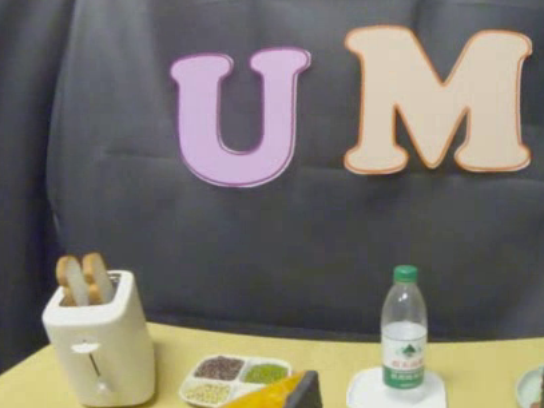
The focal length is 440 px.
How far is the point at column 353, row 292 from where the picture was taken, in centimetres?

~83.5 centimetres

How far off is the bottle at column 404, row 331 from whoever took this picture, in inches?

~20.4 inches

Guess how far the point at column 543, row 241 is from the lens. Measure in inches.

~27.8 inches

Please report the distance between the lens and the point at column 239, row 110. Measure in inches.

~34.2 inches

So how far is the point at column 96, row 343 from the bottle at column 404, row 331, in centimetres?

~41.0 centimetres

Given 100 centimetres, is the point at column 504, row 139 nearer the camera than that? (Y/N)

Y

